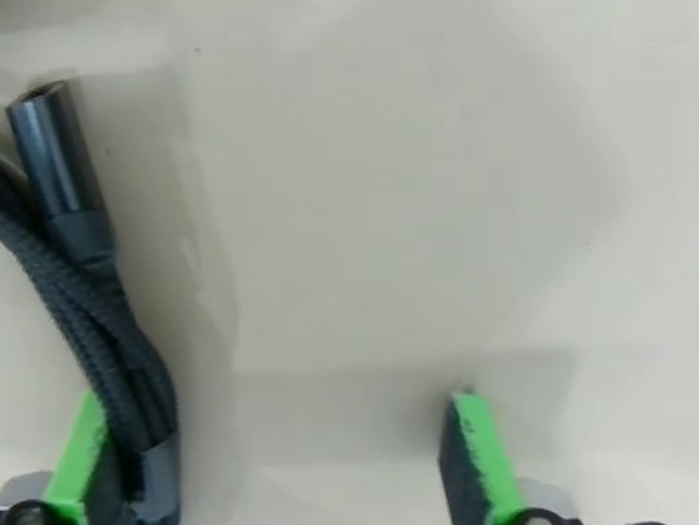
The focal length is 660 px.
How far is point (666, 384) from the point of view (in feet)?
0.52

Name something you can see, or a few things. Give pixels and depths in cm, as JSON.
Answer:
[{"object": "desk", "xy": [364, 57], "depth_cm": 11.9}]

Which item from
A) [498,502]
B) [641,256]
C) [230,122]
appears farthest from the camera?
[641,256]

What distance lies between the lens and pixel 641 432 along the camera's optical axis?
16.4 centimetres

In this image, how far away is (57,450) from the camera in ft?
0.49

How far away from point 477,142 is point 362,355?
0.05 metres

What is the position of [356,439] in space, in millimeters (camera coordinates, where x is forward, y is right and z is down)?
(154, 1, 42)

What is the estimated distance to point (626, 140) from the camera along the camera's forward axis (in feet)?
0.43

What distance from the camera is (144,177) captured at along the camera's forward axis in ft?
0.41

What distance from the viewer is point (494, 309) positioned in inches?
5.65

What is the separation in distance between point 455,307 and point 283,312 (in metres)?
0.04

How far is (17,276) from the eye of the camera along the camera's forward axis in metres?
0.13

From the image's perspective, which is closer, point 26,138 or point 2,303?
point 26,138

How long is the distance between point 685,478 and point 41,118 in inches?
7.45

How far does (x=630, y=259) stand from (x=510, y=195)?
34mm

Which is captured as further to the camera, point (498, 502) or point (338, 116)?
point (338, 116)

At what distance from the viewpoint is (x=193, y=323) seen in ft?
0.45

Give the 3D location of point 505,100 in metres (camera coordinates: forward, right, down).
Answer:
(0.125, 0.030, -0.032)
